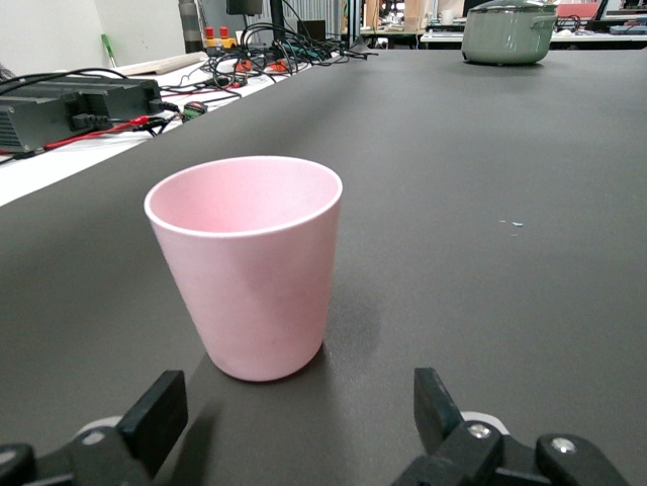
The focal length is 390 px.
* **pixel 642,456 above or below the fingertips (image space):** below
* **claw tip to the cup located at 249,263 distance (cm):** 7
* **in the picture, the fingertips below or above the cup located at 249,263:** below
